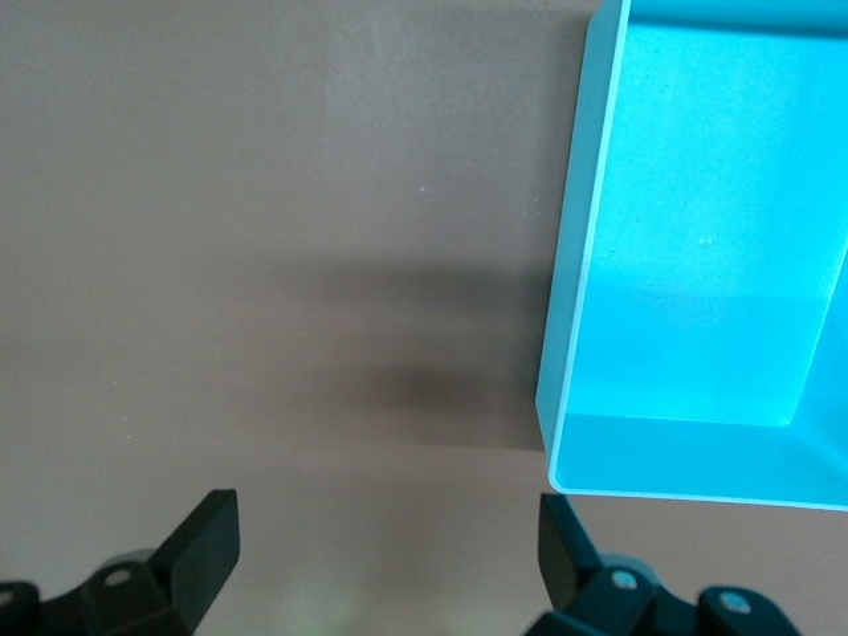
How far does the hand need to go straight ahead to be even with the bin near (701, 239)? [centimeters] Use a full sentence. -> Measured along the approach axis, the fingertips are short of the bin near (701, 239) by 23.4 centimeters.
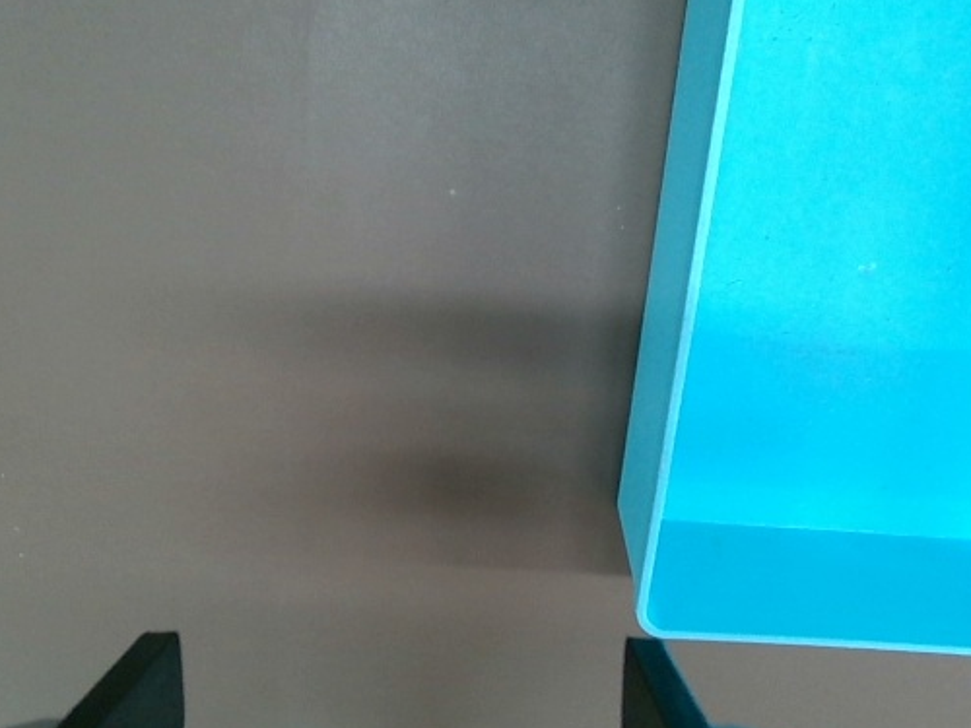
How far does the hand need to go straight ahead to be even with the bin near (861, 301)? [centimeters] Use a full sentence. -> Measured along the approach axis, the fingertips are short of the bin near (861, 301) by 23.7 centimeters.
